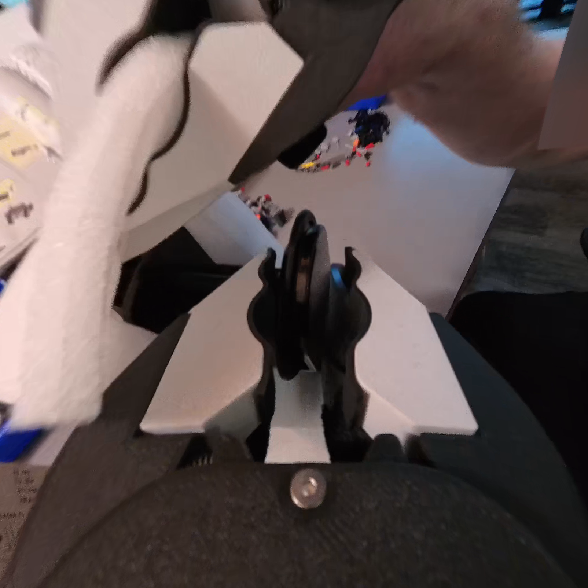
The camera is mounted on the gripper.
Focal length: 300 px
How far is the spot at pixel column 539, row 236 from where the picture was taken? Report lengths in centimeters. approx. 109.3 cm
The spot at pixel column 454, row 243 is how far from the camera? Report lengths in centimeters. approx. 37.4 cm
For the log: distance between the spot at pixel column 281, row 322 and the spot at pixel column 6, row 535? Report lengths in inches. approx. 10.0 in
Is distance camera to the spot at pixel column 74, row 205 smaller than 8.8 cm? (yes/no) yes
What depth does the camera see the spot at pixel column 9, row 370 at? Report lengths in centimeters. approx. 10.5 cm
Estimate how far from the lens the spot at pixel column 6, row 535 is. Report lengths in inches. approx. 8.3 in
